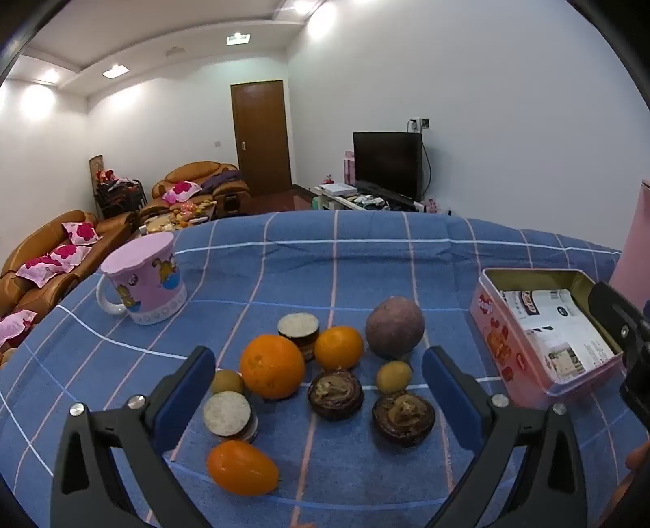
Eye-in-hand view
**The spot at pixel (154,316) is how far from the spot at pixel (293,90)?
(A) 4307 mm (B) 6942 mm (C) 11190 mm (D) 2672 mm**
A

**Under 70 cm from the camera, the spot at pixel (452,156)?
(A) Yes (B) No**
B

